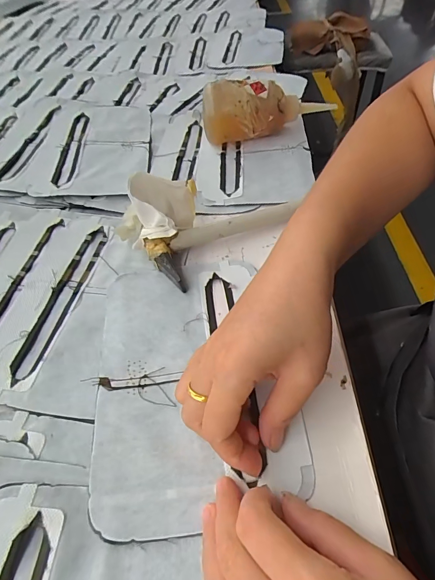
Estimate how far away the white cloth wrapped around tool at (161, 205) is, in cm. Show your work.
Edge pixels: (117, 227), (192, 227)
True size across the line of sight: about 6.8 cm
Apparent size = 192 - 117 = 75 px
Focal length: about 360 px
Depth = focal length * true size / apparent size = 360 * 6.8 / 75 = 32.6 cm
